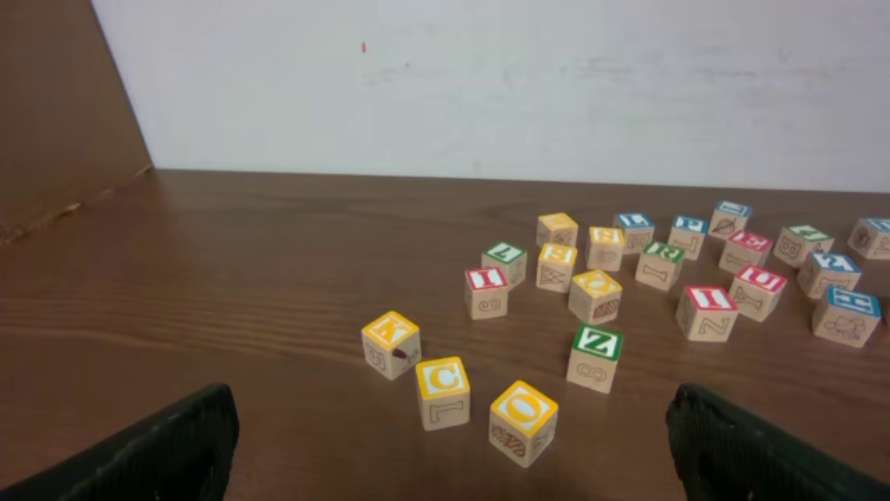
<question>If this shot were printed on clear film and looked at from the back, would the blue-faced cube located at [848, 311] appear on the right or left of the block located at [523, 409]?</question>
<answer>left</answer>
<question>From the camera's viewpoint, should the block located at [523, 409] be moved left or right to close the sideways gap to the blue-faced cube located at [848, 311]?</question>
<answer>right</answer>
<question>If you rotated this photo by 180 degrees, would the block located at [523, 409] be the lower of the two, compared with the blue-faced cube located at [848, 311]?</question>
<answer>no</answer>
